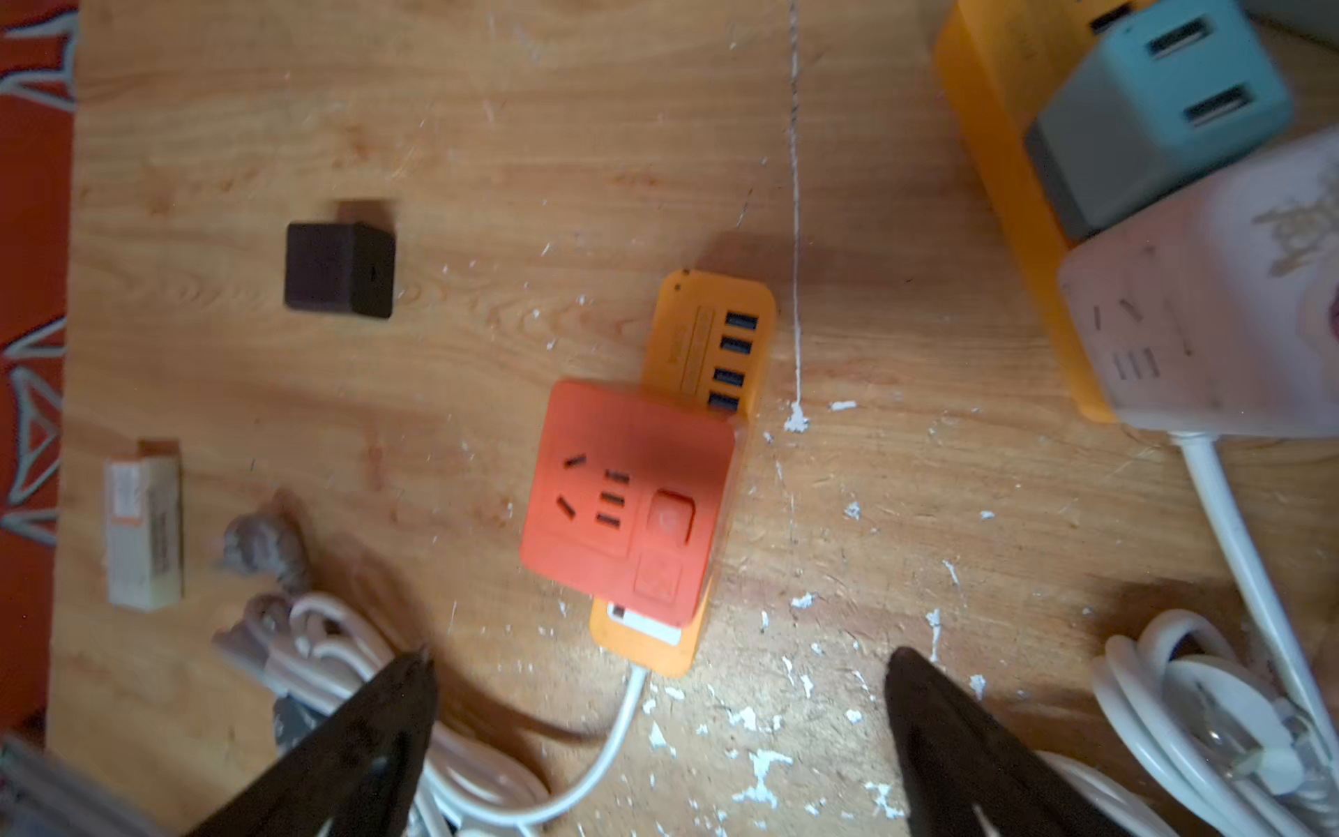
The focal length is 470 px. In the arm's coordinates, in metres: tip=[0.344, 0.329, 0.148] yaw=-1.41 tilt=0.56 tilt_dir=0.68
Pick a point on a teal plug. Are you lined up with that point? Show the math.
Teal plug: pixel (1174, 97)
Where the gripper would land: (704, 598)
Offset right in the image ≈ 0.111 m
Offset up in the image ≈ 0.120 m
Image right, in the arm's axes = (cos(yaw), sin(yaw)) = (cos(-1.41), sin(-1.41)) = (0.160, -0.987)
Image up, in the arm's axes = (-sin(yaw), cos(yaw)) = (0.987, 0.160)
Move = offset right · image right + offset up · image up = 0.111 · (0.160, -0.987) + 0.120 · (0.987, 0.160) = (0.136, -0.090) m
New position = tip + move = (0.344, 0.329) + (0.136, -0.090) = (0.480, 0.239) m
Distance to move = √(0.136² + (-0.090)²) = 0.163 m
Lined up (within 0.02 m)? 0.163 ≥ 0.02, so no
